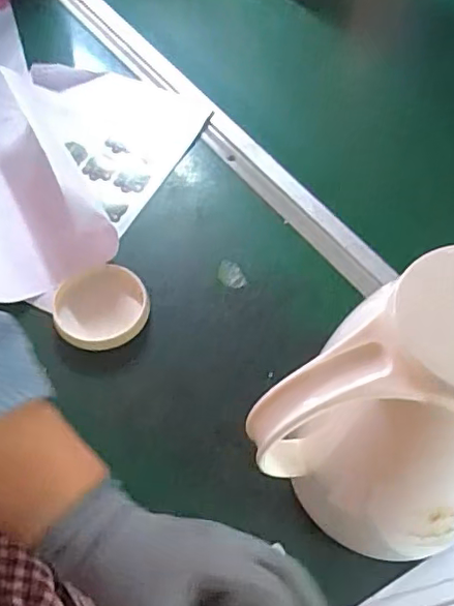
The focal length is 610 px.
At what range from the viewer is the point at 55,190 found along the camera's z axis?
1.775 ft

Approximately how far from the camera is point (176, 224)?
57.6cm

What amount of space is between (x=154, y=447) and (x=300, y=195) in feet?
0.902

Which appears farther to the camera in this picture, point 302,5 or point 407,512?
point 302,5

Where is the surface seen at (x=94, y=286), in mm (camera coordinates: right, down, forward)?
(-115, -13, 529)

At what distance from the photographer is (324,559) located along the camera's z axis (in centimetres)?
41.7

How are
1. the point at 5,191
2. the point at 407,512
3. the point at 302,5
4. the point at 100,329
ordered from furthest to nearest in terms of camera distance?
1. the point at 302,5
2. the point at 5,191
3. the point at 100,329
4. the point at 407,512

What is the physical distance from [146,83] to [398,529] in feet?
1.667

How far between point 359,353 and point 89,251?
1.011 feet

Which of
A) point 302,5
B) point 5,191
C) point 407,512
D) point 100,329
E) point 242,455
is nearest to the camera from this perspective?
point 407,512

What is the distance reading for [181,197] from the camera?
593mm

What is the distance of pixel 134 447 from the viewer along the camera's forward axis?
458mm

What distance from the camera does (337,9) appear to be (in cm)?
76.0

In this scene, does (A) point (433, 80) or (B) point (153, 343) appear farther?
(A) point (433, 80)

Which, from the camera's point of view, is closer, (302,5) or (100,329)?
(100,329)

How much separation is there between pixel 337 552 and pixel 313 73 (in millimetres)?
615

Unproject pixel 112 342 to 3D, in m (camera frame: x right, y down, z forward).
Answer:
(-0.096, 0.035, 0.508)

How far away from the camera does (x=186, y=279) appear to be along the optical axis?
0.544 meters

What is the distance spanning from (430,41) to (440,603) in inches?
25.44

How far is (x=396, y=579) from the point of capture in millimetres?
412

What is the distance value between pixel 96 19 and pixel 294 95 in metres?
0.274

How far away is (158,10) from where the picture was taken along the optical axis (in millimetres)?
805

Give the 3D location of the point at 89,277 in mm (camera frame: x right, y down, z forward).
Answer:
(-120, -21, 532)
